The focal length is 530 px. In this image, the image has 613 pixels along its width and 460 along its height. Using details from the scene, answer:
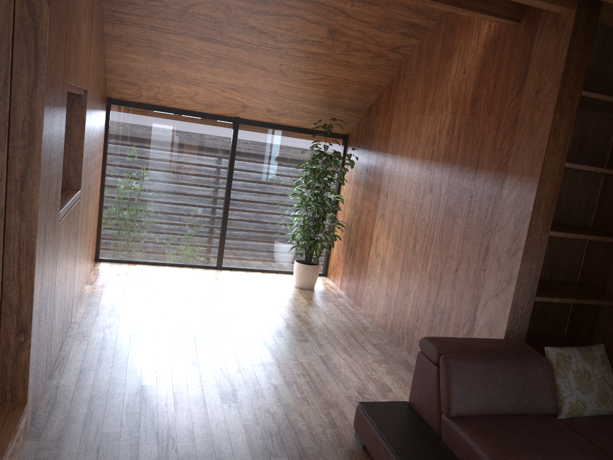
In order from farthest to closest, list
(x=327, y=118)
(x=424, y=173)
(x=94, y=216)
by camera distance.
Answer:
1. (x=327, y=118)
2. (x=94, y=216)
3. (x=424, y=173)

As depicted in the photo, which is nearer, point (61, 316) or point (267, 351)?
point (61, 316)

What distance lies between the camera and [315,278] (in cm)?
525

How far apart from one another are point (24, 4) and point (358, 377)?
268 cm

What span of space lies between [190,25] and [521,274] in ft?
9.68

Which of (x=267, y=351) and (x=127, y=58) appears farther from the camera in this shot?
(x=127, y=58)

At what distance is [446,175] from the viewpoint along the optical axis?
12.1 ft

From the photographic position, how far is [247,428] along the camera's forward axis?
2666 mm

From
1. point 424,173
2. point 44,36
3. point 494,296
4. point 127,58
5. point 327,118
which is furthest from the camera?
point 327,118

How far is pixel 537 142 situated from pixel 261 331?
2.31m

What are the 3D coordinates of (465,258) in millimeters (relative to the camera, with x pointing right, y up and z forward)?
(962, -162, 3398)

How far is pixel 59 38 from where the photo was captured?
2.26 m

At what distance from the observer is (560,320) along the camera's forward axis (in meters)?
3.61

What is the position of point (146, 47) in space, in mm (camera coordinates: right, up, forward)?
(-1340, 1481, 4228)

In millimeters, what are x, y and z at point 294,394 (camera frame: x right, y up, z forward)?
(-119, -939, 3090)

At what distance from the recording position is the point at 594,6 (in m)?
2.70

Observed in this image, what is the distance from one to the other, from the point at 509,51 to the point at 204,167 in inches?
123

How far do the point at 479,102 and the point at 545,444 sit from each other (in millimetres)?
2069

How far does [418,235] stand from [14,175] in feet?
9.02

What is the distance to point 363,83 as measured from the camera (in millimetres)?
4754

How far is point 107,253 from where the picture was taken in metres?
5.17

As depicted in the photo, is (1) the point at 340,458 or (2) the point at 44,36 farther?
(1) the point at 340,458

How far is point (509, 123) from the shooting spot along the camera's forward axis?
3099mm
